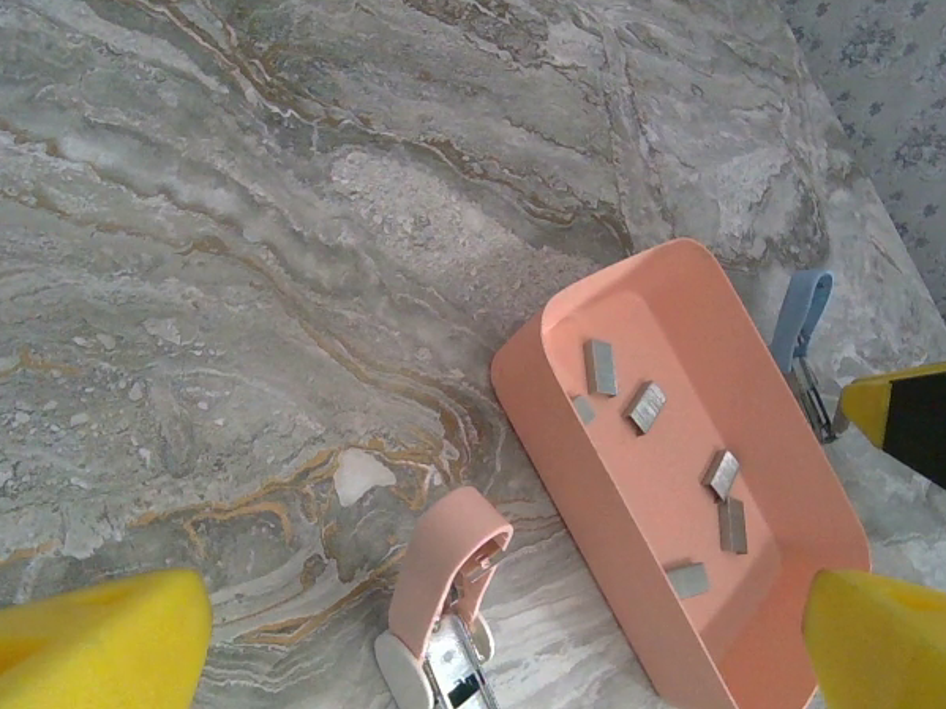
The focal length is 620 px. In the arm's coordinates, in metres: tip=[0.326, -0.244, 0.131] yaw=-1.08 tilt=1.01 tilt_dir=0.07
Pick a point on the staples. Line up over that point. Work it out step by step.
Staples: pixel (648, 408)
Spot straight below the gripper: (290, 630)
Gap right in the picture ≈ 0.149 m
Gap up in the picture ≈ 0.100 m
Picture right, in the arm's axes = (cos(yaw), sin(yaw)) = (cos(-1.08), sin(-1.08)) = (0.471, -0.882)
Picture up, in the arm's axes = (-sin(yaw), cos(yaw)) = (0.882, 0.471)
Move = gap right · picture right + gap up · picture up = 0.149 · (0.471, -0.882) + 0.100 · (0.882, 0.471) = (0.158, -0.084) m
Goal = tip + move = (0.326, -0.244) + (0.158, -0.084) = (0.484, -0.328) m
Distance to move = √(0.158² + (-0.084)²) = 0.179 m
Lined up already (within 0.02 m)? 0.179 ≥ 0.02, so no
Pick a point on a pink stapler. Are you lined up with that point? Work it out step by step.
Pink stapler: pixel (450, 569)
Spot straight below the gripper: (290, 630)
Gap right in the picture ≈ 0.019 m
Gap up in the picture ≈ 0.012 m
Picture right, in the arm's axes = (cos(yaw), sin(yaw)) = (cos(-1.08), sin(-1.08)) = (0.471, -0.882)
Picture up, in the arm's axes = (-sin(yaw), cos(yaw)) = (0.882, 0.471)
Move = gap right · picture right + gap up · picture up = 0.019 · (0.471, -0.882) + 0.012 · (0.882, 0.471) = (0.020, -0.011) m
Goal = tip + move = (0.326, -0.244) + (0.020, -0.011) = (0.346, -0.255) m
Distance to move = √(0.020² + (-0.011)²) = 0.023 m
Lined up (within 0.02 m)? 0.023 ≥ 0.02, so no
